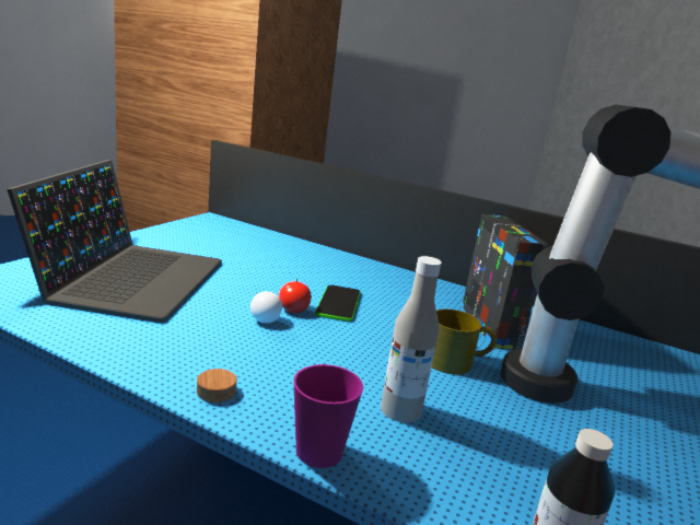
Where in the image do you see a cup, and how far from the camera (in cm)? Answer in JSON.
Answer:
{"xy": [324, 418], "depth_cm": 61.3}

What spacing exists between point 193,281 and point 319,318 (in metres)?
0.271

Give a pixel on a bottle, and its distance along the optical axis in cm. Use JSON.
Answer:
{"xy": [412, 348], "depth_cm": 71.6}

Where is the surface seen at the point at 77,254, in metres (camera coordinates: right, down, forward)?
(-0.518, -0.016, 1.027)

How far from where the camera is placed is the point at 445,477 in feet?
2.172

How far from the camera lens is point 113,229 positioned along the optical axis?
1.156 meters

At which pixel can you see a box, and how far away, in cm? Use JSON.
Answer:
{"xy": [502, 279], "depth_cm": 98.7}

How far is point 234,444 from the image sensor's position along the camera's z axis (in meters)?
0.674

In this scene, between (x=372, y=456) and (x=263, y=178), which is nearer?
(x=372, y=456)

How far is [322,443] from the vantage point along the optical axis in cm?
63.0

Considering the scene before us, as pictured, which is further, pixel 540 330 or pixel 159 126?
pixel 159 126

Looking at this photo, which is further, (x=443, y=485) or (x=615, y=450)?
(x=615, y=450)

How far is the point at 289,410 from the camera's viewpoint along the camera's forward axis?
747 mm

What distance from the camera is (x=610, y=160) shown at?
72.9 cm

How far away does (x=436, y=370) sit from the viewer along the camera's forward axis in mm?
901

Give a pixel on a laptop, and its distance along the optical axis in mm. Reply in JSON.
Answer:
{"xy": [100, 249], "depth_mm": 1102}

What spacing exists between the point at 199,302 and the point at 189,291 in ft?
0.107

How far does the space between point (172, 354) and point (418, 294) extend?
402 mm

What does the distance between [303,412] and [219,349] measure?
0.300 metres

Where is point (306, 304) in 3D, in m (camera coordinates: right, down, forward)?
(-0.081, 0.079, 1.019)

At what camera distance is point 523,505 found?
0.634 metres
